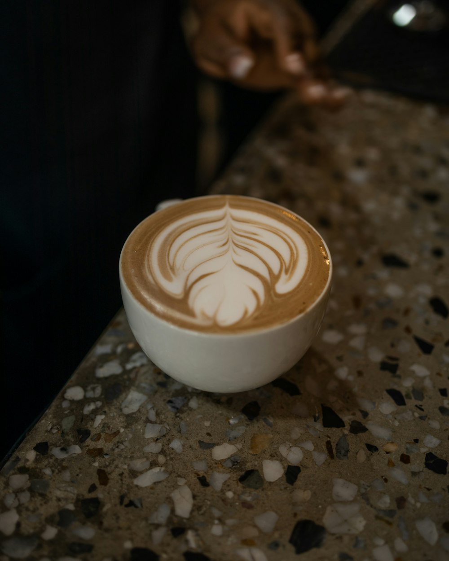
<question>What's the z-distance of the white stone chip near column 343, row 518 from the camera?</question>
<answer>13.9 inches.</answer>
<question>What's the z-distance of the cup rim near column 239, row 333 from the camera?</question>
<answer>13.1 inches.</answer>
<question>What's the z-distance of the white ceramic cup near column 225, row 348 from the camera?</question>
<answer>13.2 inches.</answer>
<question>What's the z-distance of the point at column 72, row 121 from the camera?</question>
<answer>18.9 inches.</answer>
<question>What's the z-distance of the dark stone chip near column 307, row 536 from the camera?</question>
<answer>13.6 inches.</answer>
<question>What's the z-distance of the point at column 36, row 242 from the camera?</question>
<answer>18.7 inches.</answer>
